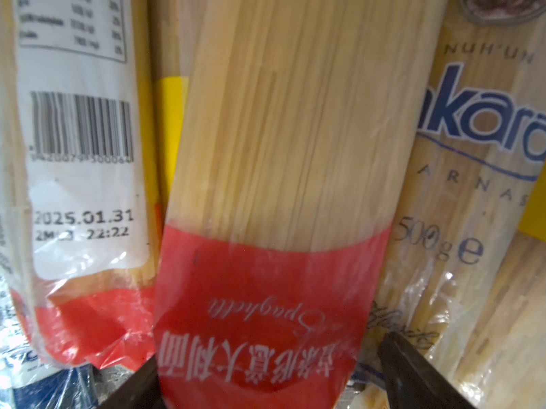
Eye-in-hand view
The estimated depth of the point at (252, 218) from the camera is 68 millimeters.
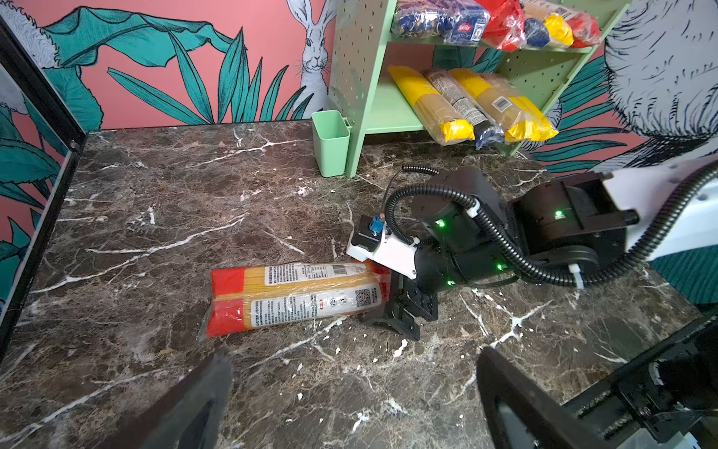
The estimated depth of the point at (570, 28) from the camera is 439 millimeters.
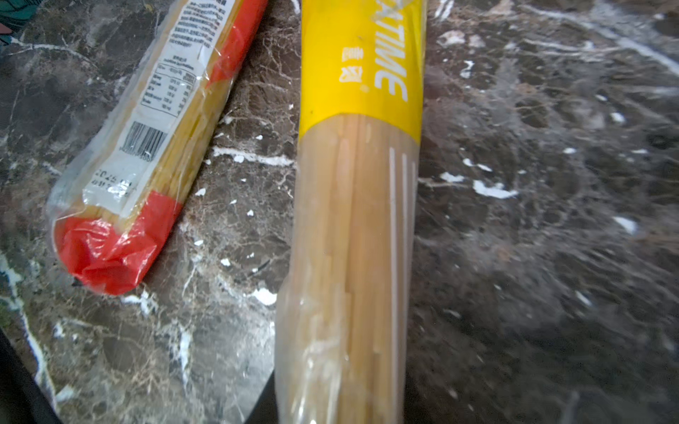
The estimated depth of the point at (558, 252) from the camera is 117 millimeters.
